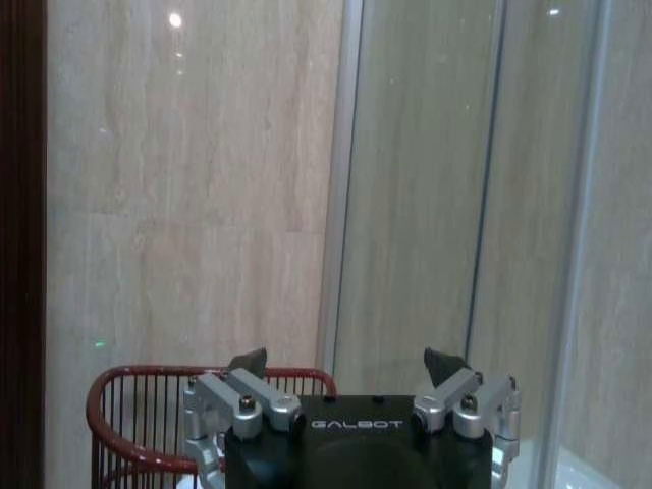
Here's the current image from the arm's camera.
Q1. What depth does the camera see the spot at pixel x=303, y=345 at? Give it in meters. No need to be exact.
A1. ~0.76 m

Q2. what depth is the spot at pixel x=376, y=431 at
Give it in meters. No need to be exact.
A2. ~0.14 m

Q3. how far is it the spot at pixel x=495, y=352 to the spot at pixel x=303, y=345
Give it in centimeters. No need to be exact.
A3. ~45 cm

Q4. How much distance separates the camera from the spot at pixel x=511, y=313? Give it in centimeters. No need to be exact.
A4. ~39 cm

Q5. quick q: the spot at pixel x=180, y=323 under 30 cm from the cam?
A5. No

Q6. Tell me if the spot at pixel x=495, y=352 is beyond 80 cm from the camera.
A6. No

